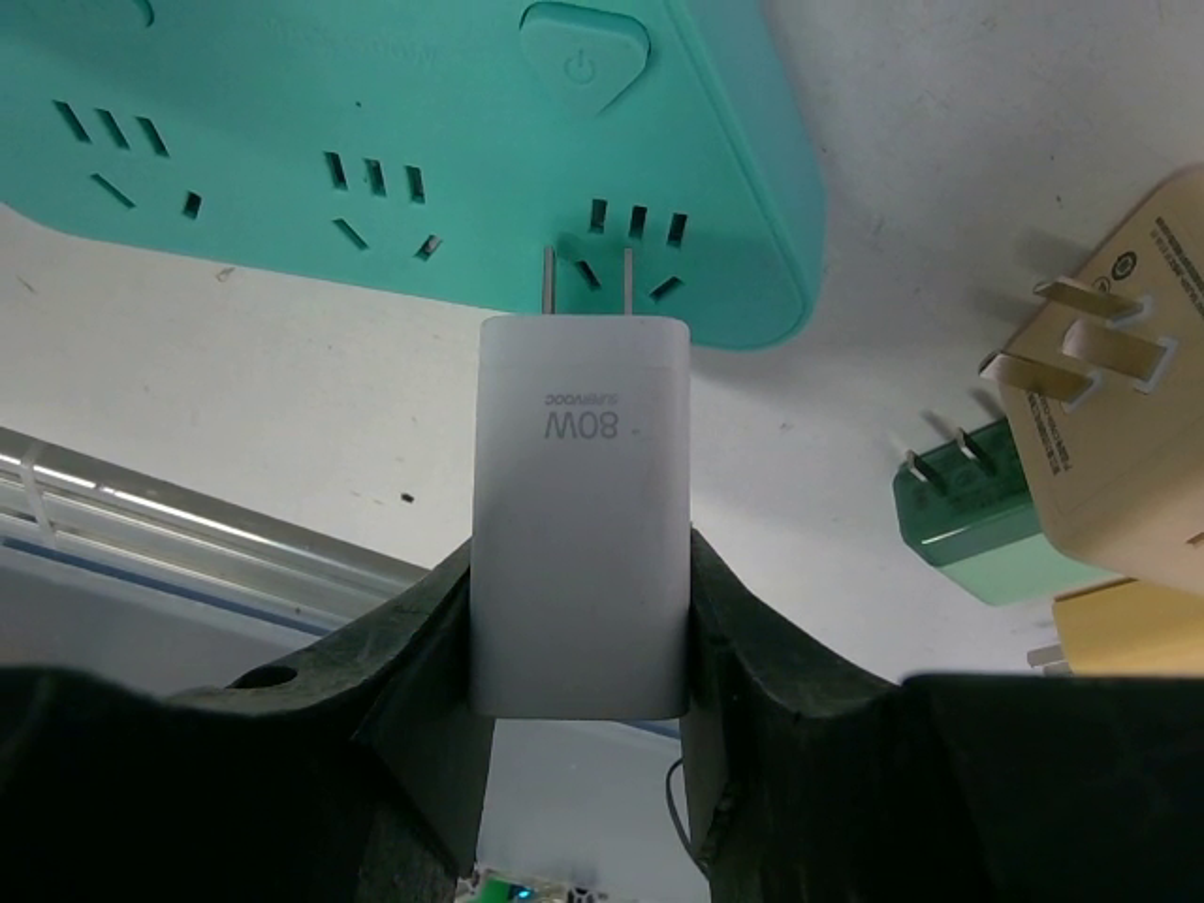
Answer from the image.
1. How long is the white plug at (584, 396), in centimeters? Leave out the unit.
6
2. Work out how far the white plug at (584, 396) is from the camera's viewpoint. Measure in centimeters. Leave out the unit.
10
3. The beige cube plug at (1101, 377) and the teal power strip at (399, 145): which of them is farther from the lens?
beige cube plug
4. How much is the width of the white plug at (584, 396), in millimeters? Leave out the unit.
30
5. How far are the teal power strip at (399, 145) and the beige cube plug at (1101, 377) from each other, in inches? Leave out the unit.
5
